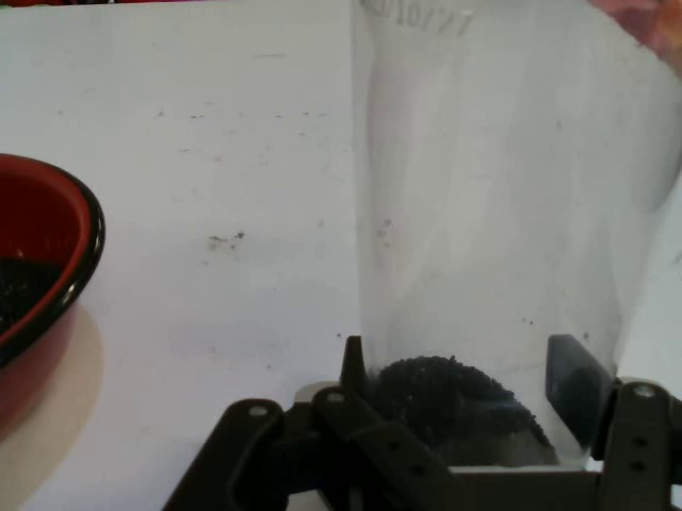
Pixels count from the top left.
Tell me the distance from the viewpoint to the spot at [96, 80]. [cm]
I'd estimate 49.8 cm.

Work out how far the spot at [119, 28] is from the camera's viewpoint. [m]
Its depth is about 0.605 m.

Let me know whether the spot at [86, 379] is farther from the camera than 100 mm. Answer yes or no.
yes

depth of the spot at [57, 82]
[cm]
About 49.7 cm.

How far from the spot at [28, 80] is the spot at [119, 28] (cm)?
The distance is about 13.2 cm.

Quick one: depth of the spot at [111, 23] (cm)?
It's about 61.6 cm away.

